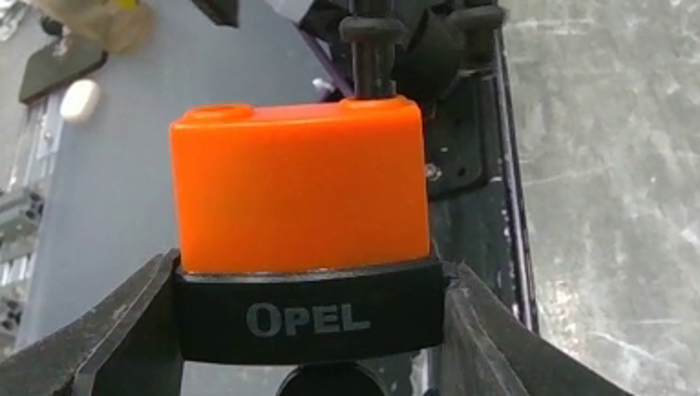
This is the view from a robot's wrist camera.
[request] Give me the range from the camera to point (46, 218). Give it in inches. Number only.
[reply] 32.2
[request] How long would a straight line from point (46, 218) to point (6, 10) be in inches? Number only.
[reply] 97.2
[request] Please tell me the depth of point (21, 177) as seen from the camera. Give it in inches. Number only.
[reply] 34.6
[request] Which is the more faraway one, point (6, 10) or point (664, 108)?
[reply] point (6, 10)
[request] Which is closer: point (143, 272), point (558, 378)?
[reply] point (558, 378)
